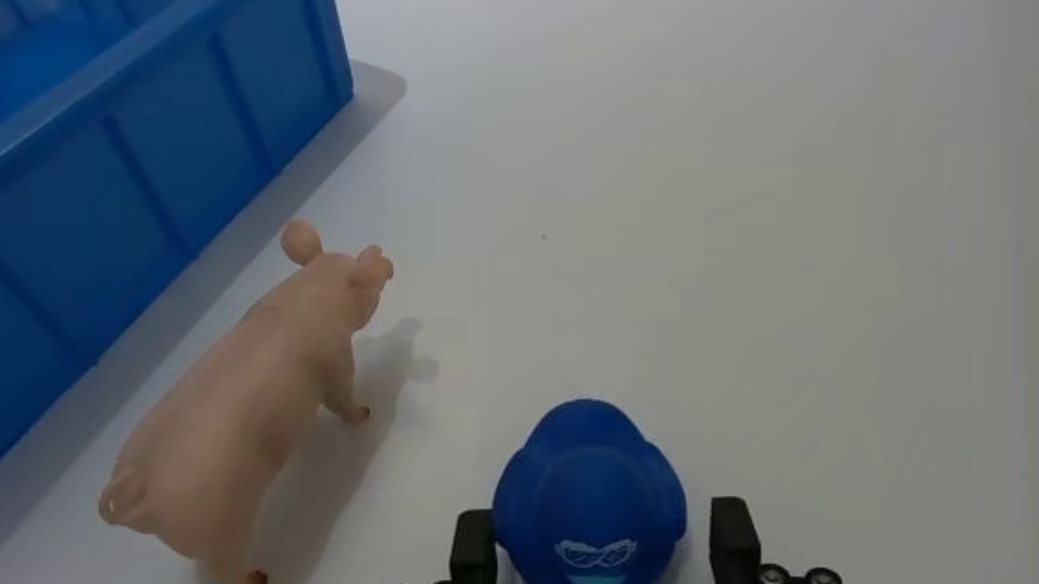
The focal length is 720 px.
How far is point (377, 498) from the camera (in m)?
0.19
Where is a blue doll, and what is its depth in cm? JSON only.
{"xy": [595, 493], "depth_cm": 15.6}
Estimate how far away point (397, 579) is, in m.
0.18
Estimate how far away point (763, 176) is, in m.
0.28
